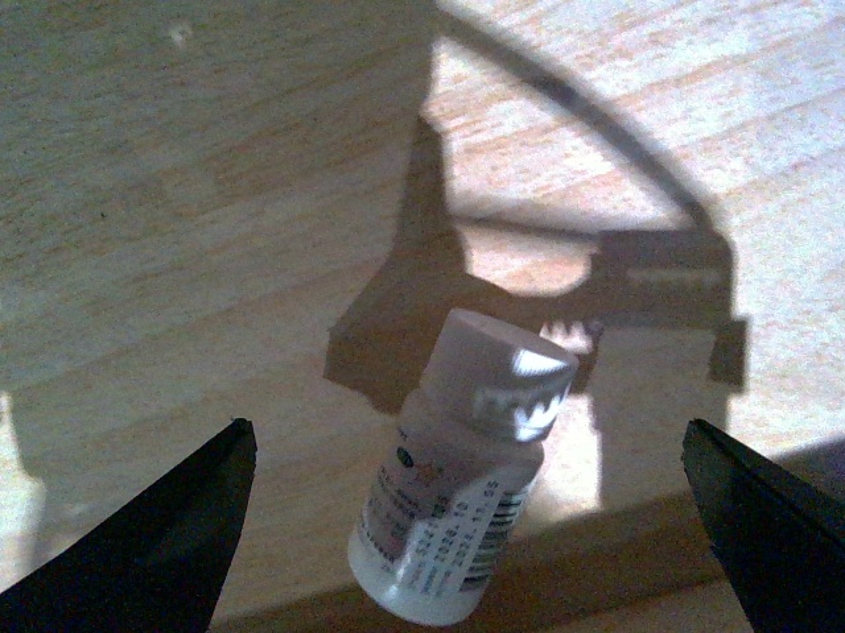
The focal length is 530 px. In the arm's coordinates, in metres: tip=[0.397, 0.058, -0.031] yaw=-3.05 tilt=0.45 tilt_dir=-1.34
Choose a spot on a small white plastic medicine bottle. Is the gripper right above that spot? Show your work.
Small white plastic medicine bottle: at (456, 501)
Going straight down, the gripper lands at: (464, 440)
Offset right in the image: about -0.002 m
Offset up in the image: about -0.007 m
Image right, in the arm's axes = (cos(yaw), sin(yaw)) = (cos(-3.05), sin(-3.05)) = (-0.996, -0.091)
Image up, in the arm's axes = (-sin(yaw), cos(yaw)) = (0.091, -0.996)
Move = offset right * image right + offset up * image up = -0.002 * (-0.996, -0.091) + (-0.007) * (0.091, -0.996) = (0.001, 0.007) m
Goal = tip + move = (0.397, 0.058) + (0.001, 0.007) = (0.398, 0.065) m
Distance to move = sqrt(0.001^2 + 0.007^2) = 0.007 m
Lined up (within 0.02 m)? 0.007 < 0.02, so yes
